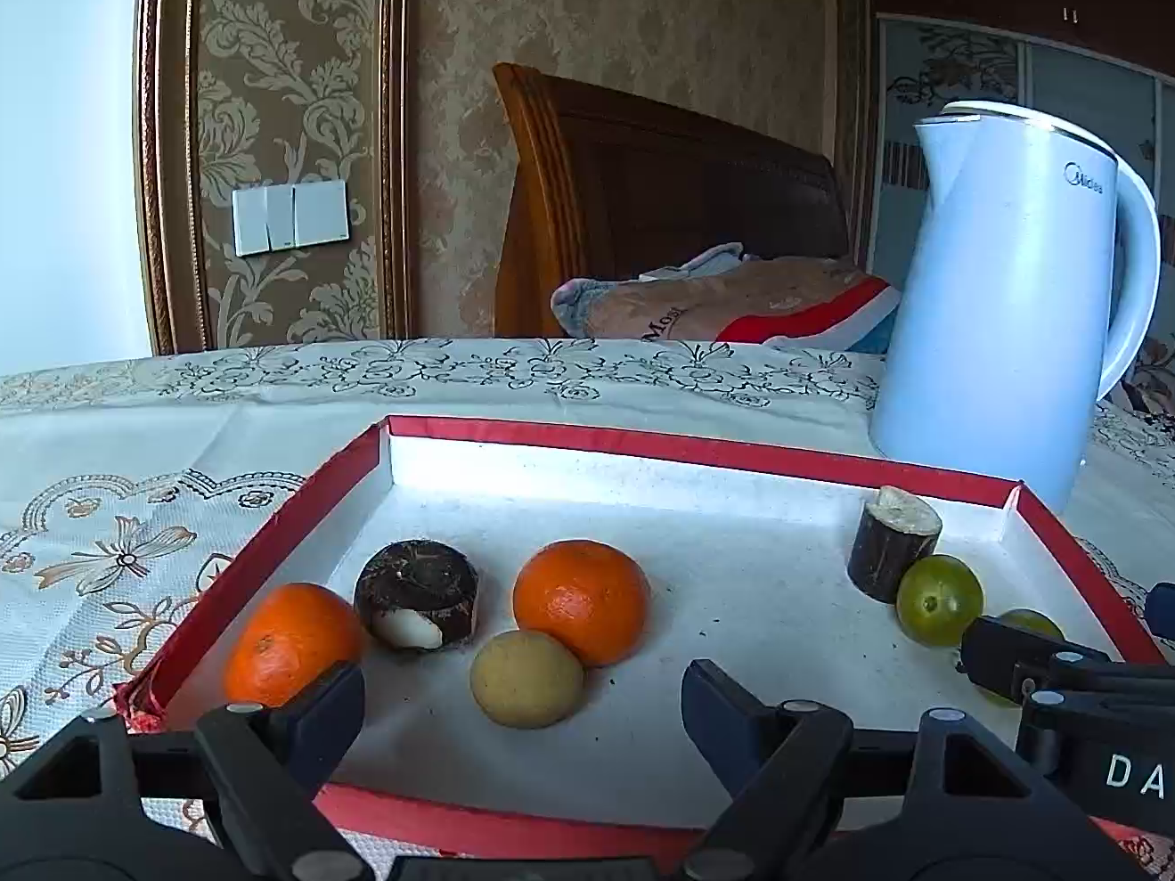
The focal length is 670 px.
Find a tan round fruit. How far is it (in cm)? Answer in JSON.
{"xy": [528, 681], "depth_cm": 17.4}
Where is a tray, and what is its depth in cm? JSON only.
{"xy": [741, 535], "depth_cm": 27.7}
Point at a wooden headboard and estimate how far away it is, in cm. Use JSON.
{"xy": [627, 186], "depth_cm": 121.1}
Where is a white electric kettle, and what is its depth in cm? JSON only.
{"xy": [1003, 354], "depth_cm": 29.0}
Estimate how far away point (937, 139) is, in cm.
27.6
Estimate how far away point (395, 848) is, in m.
0.15
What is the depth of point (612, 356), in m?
0.52
